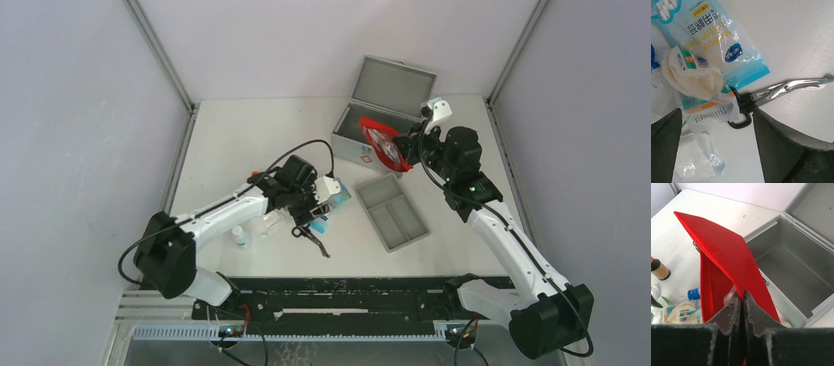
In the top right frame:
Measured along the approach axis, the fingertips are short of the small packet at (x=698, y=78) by 1.7 inches.
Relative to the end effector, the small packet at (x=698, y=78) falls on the left.
